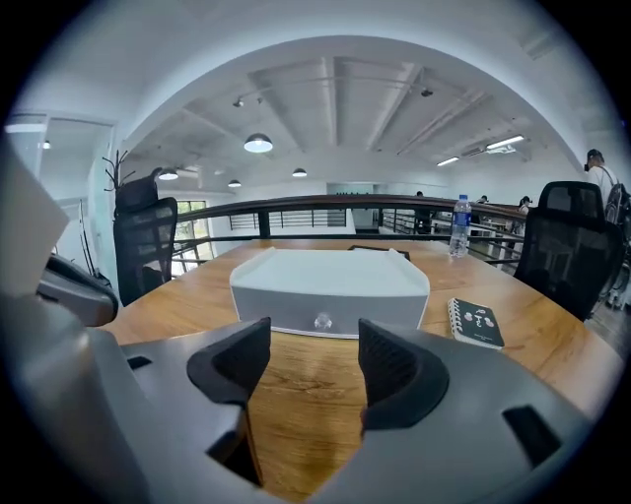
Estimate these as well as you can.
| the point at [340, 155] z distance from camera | 16.8 feet. |
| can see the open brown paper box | No. |
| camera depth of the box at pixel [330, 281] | 0.6 feet. |
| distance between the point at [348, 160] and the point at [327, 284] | 20.4 feet. |
